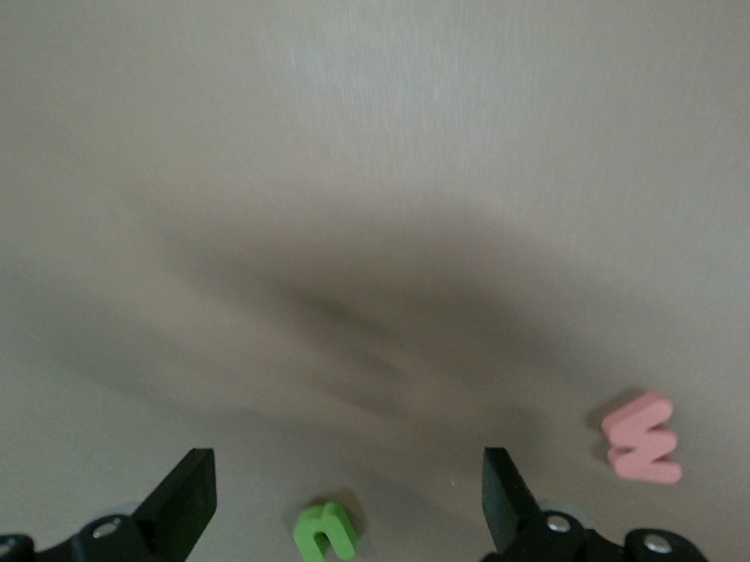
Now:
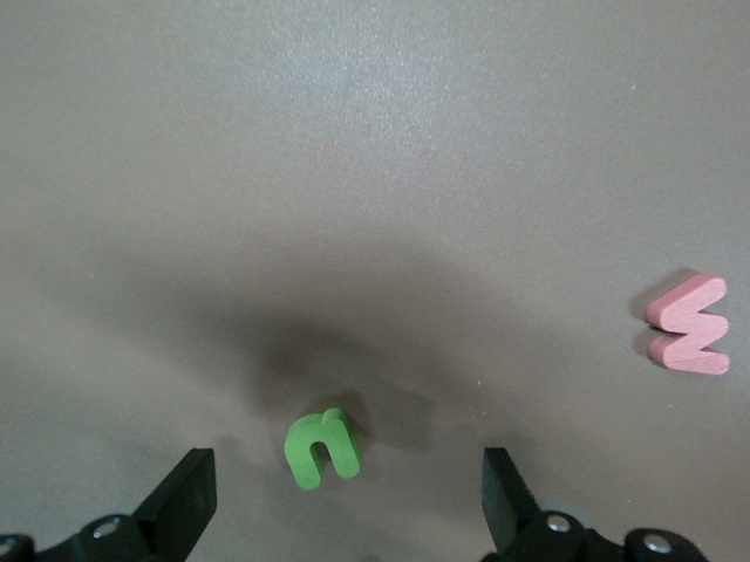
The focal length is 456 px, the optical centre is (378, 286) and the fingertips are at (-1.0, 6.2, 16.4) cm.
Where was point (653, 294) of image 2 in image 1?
[606, 409]
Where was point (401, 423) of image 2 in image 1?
[391, 510]
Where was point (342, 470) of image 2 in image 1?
[341, 553]
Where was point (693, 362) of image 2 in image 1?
[646, 470]
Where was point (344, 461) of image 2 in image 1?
[342, 548]
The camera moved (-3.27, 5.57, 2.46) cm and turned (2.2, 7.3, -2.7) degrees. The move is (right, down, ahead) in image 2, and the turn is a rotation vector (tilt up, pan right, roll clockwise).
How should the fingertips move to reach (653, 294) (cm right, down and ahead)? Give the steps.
In image 1: (606, 409)
Lens distortion: small
Without the rotation = (606, 409) rotated by (-2.2, -7.3, 2.7) degrees = (533, 430)
Disparity in y = 430 - 294 = 136 px
Pixels from centre = 430 - 286 = 144 px
Depth = (focal length * move down - pixels from centre * move ahead) / disparity = (456 * 5.57 - 144 * 2.46) / 136 = (2539.92 - 354.24) / 136 = 2185.68 / 136 = 16.1 cm
Right of the camera = (x - centre x) * depth / focal length = (653 - 378) * 16.1 / 456 = 9.7 cm
Down from the camera = (y - centre y) * depth / focal length = (294 - 286) * 16.1 / 456 = 0.3 cm
Offset = (right, down, depth) - fingertips = (9.7, 0.3, 16.1) - (-1.0, 6.2, 16.4) = (10.7, -5.9, -0.3) cm
Between the fingers? no
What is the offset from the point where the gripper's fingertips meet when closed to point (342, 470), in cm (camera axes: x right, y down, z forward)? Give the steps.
In image 1: (341, 553)
Lens distortion: small
Without the rotation = (341, 553) rotated by (-2.2, -7.3, 2.7) degrees = (266, 579)
Disparity in y = 579 - 470 = 109 px
Pixels from centre = 579 - 286 = 293 px
Depth = (focal length * move down - pixels from centre * move ahead) / disparity = (456 * 5.57 - 293 * 2.46) / 109 = (2539.92 - 720.78) / 109 = 1819.14 / 109 = 16.7 cm
Right of the camera = (x - centre x) * depth / focal length = (342 - 378) * 16.7 / 456 = -1.3 cm
Down from the camera = (y - centre y) * depth / focal length = (470 - 286) * 16.7 / 456 = 6.7 cm
Offset = (right, down, depth) - fingertips = (-1.3, 6.7, 16.7) - (-1.0, 6.2, 16.4) = (-0.3, 0.5, 0.3) cm
Between the fingers? yes
